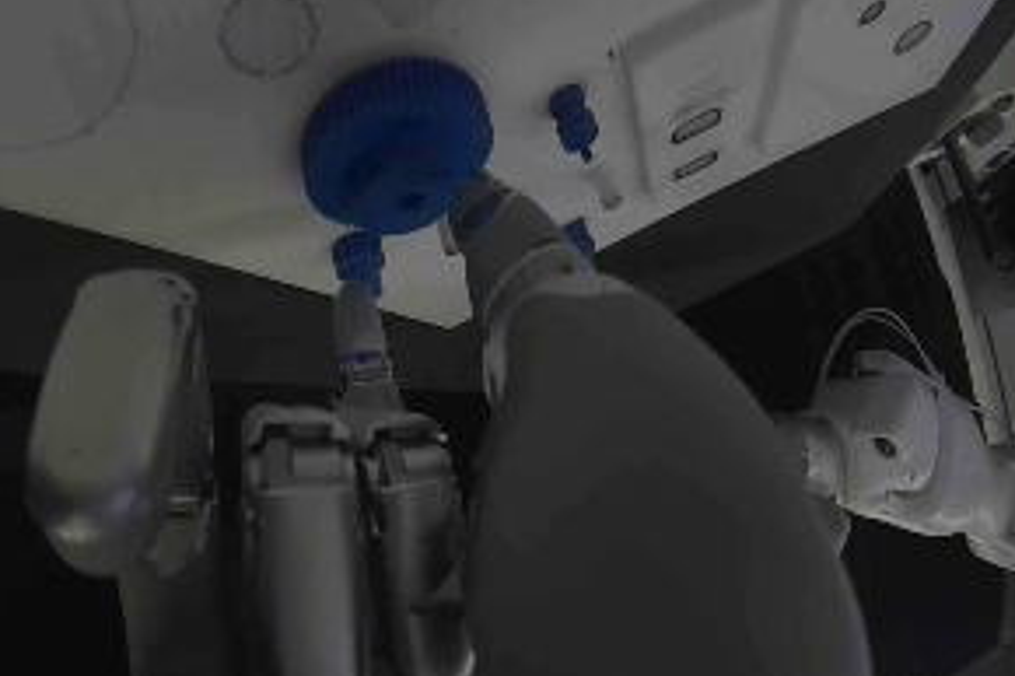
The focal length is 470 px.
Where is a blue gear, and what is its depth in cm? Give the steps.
Position in the image: (390, 145)
Edges: (306, 177), (489, 116)
Apparent size = sqrt((489 - 306)**2 + (177 - 116)**2) = 193 px
Real size ~ 5.4 cm
Depth = focal length * real size / apparent size = 470 * 5.4 / 193 = 13.2 cm
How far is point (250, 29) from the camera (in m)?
0.090
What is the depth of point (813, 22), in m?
0.130
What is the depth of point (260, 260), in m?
0.173
